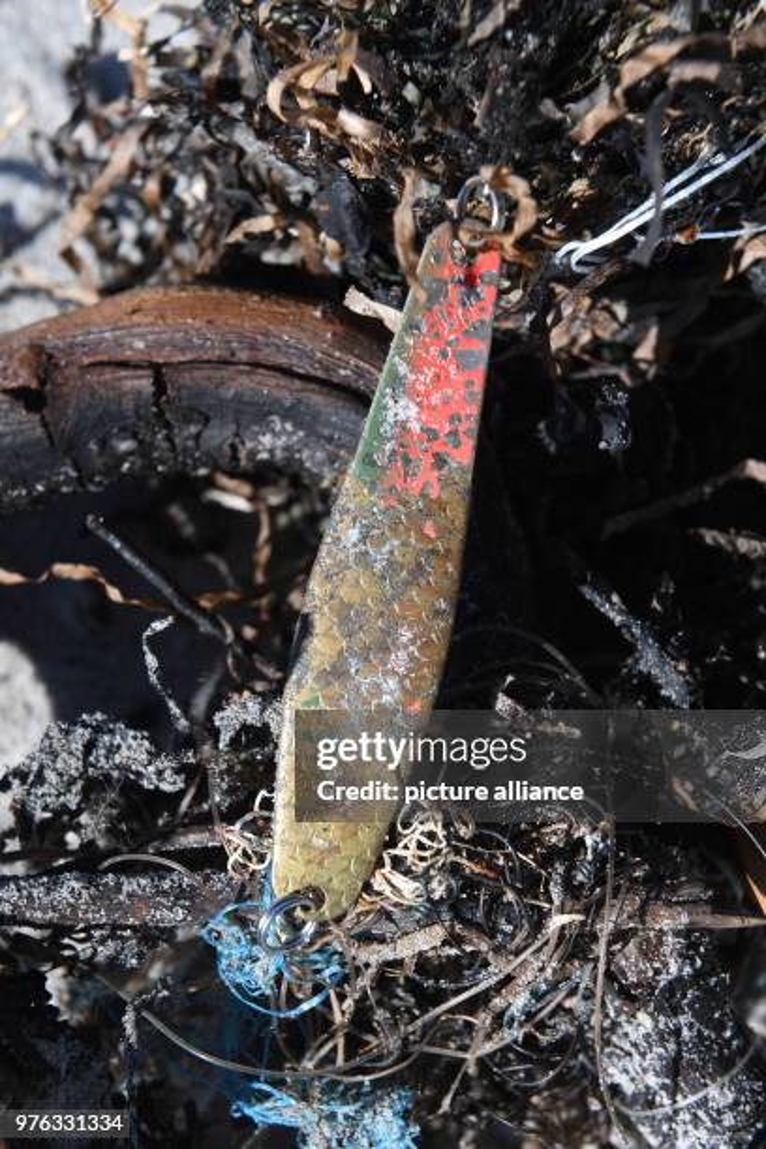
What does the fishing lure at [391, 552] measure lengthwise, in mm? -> 94 millimetres
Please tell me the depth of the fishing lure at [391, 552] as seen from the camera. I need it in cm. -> 23.4 centimetres
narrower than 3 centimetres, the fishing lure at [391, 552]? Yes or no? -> Yes
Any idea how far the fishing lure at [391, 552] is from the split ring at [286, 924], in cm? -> 4.7 centimetres
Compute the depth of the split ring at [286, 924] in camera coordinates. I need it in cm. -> 23.2 centimetres
